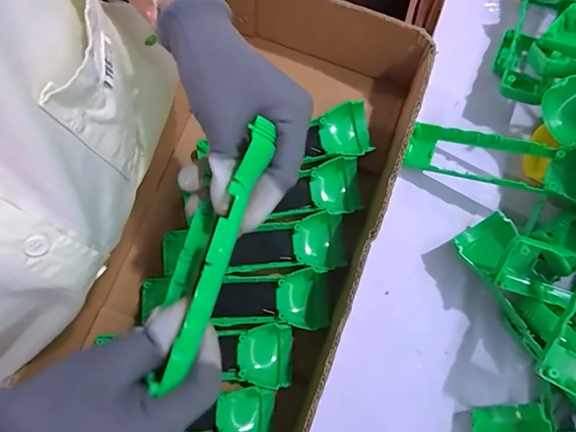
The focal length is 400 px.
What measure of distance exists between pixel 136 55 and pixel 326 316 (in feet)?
0.865

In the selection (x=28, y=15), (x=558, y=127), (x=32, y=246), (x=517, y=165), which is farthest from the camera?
(x=517, y=165)

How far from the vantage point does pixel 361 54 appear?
15.07 inches

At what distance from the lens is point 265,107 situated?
9.02 inches

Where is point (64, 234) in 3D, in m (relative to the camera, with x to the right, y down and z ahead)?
(-0.119, 0.010, 0.222)

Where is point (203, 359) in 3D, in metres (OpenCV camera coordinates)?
(-0.047, 0.080, 0.228)

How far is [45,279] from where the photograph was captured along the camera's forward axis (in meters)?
0.226

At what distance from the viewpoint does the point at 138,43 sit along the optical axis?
0.314m

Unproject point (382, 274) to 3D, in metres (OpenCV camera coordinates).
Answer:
(0.082, 0.050, 0.342)

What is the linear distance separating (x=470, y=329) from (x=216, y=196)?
0.238 meters

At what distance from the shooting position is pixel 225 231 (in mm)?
226

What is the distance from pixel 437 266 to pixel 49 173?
0.289m

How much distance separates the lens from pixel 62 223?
21.9 cm

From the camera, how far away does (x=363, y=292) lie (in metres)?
0.339

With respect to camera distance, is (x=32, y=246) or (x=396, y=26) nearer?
(x=32, y=246)

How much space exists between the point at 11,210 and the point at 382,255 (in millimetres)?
263

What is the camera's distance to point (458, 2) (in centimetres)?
41.2

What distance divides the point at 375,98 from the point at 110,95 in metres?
0.257

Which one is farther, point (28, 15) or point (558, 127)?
point (558, 127)

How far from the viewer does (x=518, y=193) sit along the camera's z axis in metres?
0.342

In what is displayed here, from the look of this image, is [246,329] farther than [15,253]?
Yes

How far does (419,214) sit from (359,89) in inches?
5.77

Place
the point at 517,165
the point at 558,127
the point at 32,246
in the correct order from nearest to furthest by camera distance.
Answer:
the point at 32,246, the point at 558,127, the point at 517,165
